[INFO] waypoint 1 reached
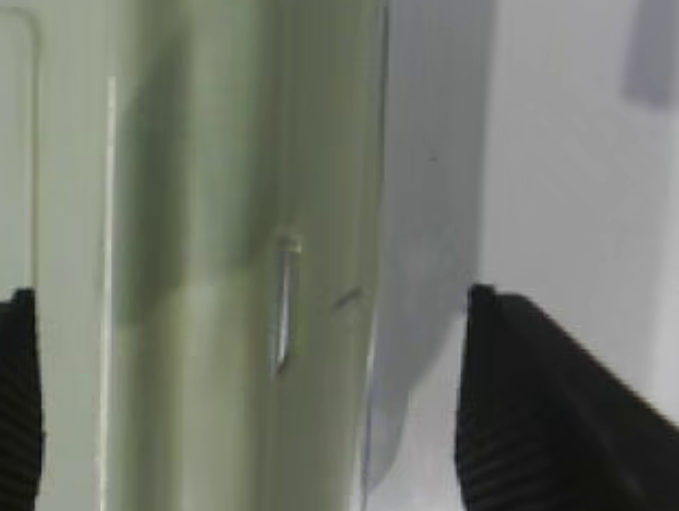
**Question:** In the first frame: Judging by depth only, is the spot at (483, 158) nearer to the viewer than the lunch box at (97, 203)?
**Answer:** no

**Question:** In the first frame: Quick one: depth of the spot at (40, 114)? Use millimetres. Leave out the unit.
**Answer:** 139

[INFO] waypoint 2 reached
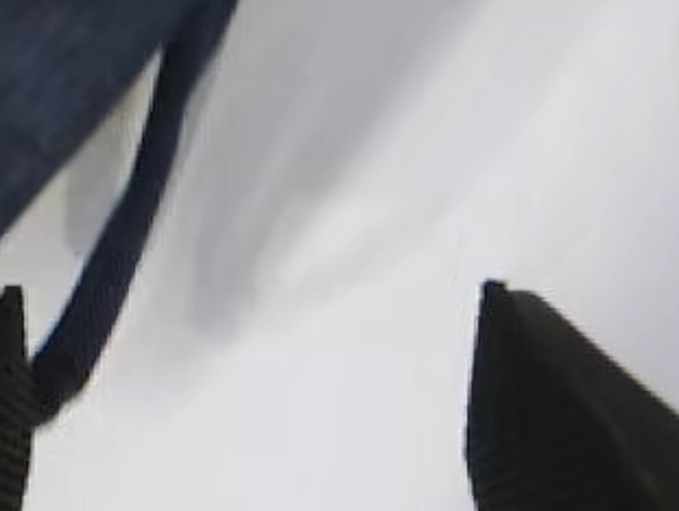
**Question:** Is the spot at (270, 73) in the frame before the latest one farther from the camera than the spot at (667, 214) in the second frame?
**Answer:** no

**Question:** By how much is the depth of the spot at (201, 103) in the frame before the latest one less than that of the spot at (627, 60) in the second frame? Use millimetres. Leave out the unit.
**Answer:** 159

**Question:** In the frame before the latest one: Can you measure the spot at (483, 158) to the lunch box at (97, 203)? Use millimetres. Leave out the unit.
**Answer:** 66

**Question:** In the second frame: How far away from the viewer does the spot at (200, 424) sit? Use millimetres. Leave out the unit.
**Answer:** 296

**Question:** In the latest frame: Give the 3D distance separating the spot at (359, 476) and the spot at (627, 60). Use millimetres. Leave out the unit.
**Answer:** 132

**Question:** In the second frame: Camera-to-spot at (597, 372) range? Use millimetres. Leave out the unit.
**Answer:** 101

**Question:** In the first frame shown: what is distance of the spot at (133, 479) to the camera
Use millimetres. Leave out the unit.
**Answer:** 140

